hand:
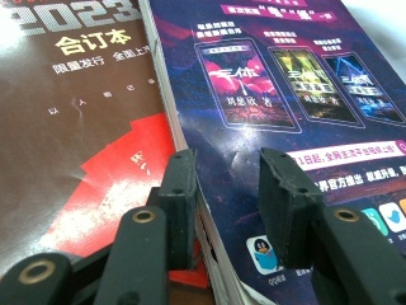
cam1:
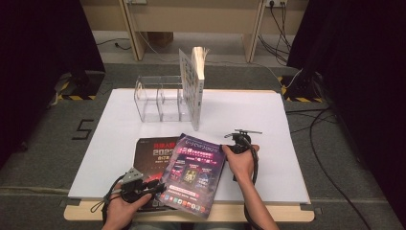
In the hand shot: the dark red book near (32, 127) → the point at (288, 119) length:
117 millimetres.
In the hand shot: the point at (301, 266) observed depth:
77 millimetres.
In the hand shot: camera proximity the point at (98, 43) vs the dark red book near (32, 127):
The dark red book near (32, 127).
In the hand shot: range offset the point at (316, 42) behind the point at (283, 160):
102 millimetres.
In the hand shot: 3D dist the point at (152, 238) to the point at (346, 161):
109 millimetres.
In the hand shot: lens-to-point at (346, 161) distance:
132 millimetres.
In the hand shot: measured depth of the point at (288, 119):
139 millimetres.
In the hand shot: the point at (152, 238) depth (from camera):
60 millimetres.
